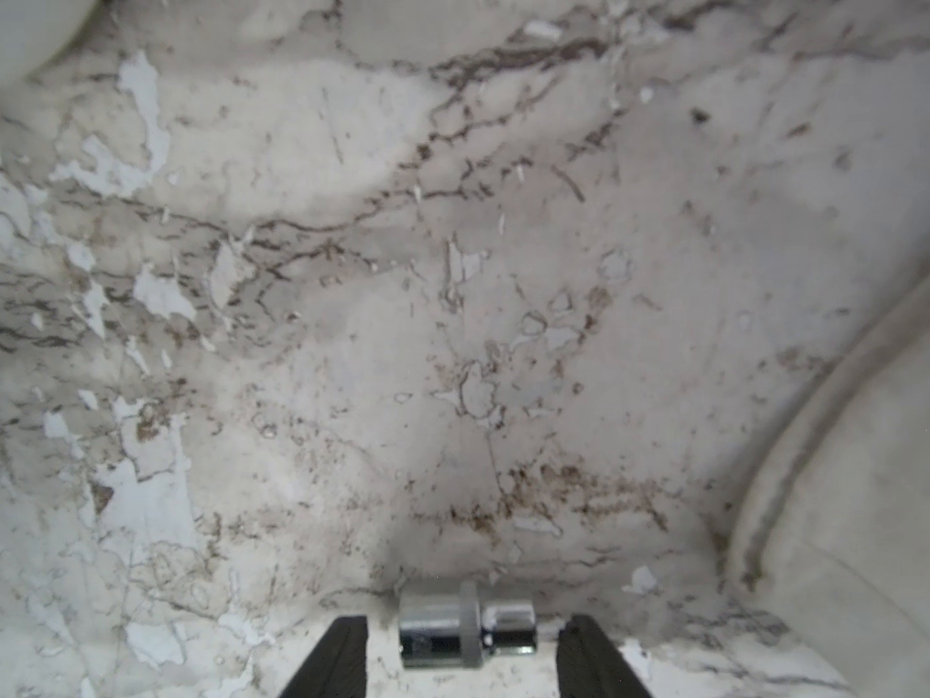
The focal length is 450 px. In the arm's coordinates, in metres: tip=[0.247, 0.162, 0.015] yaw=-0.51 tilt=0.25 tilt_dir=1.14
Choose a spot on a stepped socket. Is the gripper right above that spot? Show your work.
Stepped socket: at (463, 636)
Going straight down, the gripper lands at: (452, 647)
Error right in the image ≈ 0.002 m
Error up in the image ≈ 0.005 m
Image right, in the arm's axes = (cos(yaw), sin(yaw)) = (cos(-0.51), sin(-0.51)) = (0.873, -0.488)
Image up, in the arm's axes = (-sin(yaw), cos(yaw)) = (0.488, 0.873)
Move = error right · image right + error up · image up = 0.002 · (0.873, -0.488) + 0.005 · (0.488, 0.873) = (0.004, 0.003) m
Goal = tip + move = (0.247, 0.162) + (0.004, 0.003) = (0.251, 0.165) m
Length of the move = √(0.004² + 0.003²) = 0.005 m
Lined up (within 0.02 m)? 0.005 < 0.02, so yes
